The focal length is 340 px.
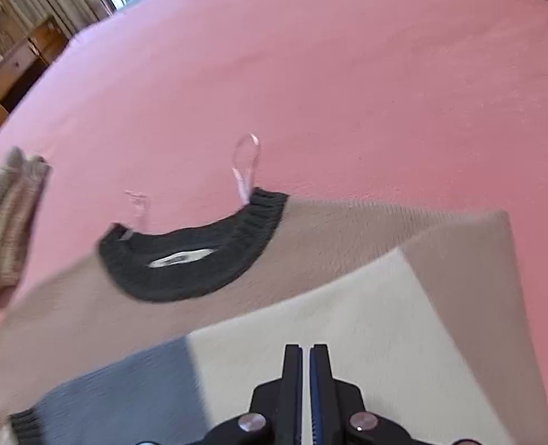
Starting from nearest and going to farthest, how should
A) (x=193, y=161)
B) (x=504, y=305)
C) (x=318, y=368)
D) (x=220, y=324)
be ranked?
(x=318, y=368), (x=504, y=305), (x=220, y=324), (x=193, y=161)

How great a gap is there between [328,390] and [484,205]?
0.187 m

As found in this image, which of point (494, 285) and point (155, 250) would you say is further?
point (155, 250)

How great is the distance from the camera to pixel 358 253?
8.16 inches

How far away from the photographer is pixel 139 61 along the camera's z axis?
55.6 centimetres

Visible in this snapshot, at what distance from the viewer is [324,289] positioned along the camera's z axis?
7.85 inches

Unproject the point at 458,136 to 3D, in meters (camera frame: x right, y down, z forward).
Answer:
(0.148, -0.075, 0.243)

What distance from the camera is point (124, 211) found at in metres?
0.316

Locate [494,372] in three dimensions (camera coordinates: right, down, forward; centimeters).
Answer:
(11.3, 7.5, 13.5)

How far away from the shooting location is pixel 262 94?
351mm

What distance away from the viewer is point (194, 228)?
270 millimetres

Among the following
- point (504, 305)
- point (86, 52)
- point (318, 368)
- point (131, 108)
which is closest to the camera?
point (318, 368)

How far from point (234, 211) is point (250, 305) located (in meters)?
0.085

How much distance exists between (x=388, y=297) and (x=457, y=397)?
70 millimetres

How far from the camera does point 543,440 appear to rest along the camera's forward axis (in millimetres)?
102

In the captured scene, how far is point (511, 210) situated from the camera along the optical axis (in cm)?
19.4

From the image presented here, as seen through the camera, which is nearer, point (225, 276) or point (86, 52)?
point (225, 276)

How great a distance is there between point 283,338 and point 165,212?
166mm

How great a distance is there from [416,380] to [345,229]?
0.349 feet

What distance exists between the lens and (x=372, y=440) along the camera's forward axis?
6.1 cm

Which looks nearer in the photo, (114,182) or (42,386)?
(42,386)

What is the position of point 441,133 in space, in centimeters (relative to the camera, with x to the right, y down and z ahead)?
(13.5, -7.7, 25.0)

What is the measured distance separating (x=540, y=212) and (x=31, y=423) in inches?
17.53
